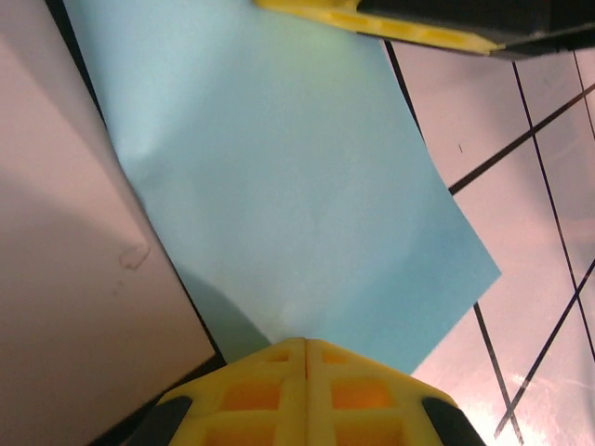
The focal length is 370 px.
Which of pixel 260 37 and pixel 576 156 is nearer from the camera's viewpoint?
pixel 260 37

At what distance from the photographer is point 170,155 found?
0.268ft

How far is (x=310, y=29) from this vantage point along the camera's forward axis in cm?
10.9

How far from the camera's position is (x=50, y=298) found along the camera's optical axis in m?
0.067

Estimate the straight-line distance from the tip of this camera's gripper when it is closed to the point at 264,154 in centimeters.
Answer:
5.3

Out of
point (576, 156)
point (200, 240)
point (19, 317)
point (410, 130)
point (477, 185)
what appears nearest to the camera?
point (19, 317)

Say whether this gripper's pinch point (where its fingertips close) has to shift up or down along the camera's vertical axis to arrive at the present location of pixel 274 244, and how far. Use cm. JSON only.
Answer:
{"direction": "up", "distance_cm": 2.9}

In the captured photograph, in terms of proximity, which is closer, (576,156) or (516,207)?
(516,207)

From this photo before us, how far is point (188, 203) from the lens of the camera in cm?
8.3

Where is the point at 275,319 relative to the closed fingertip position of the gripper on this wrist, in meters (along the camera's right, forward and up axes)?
(-0.007, 0.001, 0.010)

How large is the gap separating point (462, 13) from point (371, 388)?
2.96 inches

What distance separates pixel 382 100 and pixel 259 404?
0.334 feet

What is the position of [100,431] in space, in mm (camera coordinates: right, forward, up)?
(-38, 70, -40)

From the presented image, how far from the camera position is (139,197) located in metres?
0.078

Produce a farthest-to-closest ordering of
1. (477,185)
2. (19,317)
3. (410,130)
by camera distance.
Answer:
1. (477,185)
2. (410,130)
3. (19,317)

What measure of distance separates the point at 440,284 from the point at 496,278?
0.043 metres

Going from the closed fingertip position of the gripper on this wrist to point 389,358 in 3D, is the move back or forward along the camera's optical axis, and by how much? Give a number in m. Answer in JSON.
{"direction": "forward", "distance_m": 0.024}

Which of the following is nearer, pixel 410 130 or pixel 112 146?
pixel 112 146

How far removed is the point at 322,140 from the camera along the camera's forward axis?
10.8cm

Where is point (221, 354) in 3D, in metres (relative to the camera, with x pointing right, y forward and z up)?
(-0.017, 0.086, -0.030)

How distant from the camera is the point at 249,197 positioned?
0.303ft

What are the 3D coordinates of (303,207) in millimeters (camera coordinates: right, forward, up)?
(2, 102, 5)

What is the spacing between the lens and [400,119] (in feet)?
0.431

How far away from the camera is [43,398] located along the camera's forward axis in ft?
0.214

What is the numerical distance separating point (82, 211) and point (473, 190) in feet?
0.479

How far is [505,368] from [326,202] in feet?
0.397
